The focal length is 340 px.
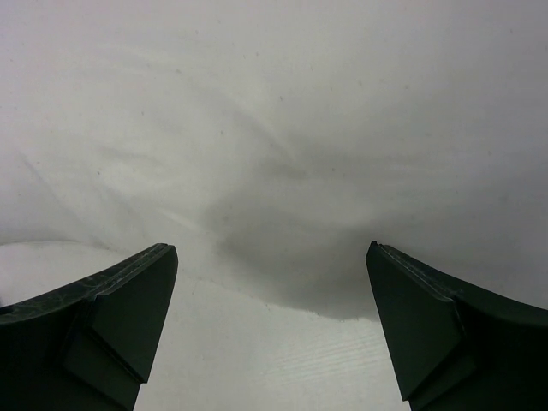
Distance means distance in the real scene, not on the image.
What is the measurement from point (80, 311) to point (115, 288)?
1.6cm

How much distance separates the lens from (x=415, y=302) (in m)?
0.101

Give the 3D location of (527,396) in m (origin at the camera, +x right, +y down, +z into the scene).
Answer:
(0.047, 0.035, 0.060)

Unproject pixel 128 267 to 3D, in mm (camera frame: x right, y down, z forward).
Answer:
(-46, 20, 109)

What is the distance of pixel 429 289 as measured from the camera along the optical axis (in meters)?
0.091

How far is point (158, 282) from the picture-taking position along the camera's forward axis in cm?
13.0

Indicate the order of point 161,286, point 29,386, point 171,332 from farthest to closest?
point 171,332
point 161,286
point 29,386

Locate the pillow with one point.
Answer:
(274, 103)

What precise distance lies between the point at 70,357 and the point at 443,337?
8.9cm

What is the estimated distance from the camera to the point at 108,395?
90 mm

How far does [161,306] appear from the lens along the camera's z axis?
5.24 inches

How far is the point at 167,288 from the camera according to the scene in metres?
0.141

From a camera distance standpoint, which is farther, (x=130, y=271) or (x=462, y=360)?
(x=130, y=271)

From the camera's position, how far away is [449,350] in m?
0.081

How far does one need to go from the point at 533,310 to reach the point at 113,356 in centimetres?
10.6

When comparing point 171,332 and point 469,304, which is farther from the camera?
point 171,332

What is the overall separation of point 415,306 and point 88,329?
0.091 metres

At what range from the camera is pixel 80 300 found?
0.259ft
